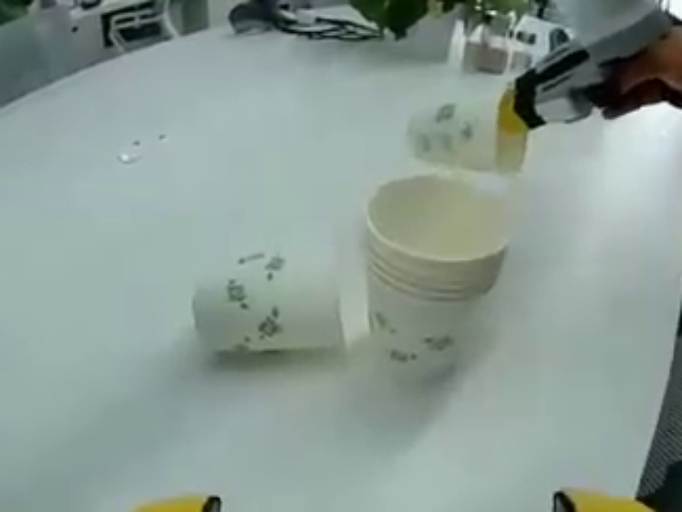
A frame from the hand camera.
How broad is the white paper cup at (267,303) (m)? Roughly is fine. Roughly 0.06 m.
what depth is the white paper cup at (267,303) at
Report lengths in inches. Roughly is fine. About 9 in.
